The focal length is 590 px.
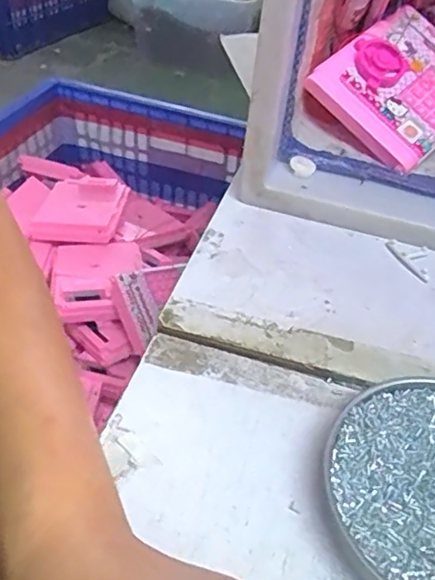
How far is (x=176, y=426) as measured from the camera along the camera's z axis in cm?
35.8

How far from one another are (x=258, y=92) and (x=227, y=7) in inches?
72.74

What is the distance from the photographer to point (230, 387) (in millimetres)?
382

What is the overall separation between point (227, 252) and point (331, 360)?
12.7cm

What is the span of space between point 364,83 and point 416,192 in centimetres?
12.0

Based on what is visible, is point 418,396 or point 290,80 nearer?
point 418,396

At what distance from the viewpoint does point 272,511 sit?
0.324 m

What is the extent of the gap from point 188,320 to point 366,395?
5.11 inches

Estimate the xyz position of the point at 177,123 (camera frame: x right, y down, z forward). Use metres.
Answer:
(-0.080, -0.336, 1.185)

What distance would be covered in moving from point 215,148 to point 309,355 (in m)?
0.871

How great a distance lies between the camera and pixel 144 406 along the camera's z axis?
0.367 meters

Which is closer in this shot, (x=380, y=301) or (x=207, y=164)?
(x=380, y=301)

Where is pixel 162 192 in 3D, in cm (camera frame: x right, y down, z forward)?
(-12.1, -21.7, 130.7)

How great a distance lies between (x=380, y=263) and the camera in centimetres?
47.0

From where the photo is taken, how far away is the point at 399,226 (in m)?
0.480

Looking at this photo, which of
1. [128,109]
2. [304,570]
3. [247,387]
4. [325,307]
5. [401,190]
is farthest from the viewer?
[128,109]

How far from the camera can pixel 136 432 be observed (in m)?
0.354

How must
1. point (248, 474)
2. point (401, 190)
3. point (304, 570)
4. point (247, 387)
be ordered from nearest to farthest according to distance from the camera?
point (304, 570)
point (248, 474)
point (247, 387)
point (401, 190)

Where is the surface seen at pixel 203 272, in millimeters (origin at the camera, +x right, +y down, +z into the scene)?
(-10, -14, 448)

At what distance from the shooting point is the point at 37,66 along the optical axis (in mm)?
2250

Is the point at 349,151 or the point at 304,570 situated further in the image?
the point at 349,151

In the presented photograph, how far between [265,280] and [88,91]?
907 millimetres

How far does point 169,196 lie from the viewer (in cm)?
131.0
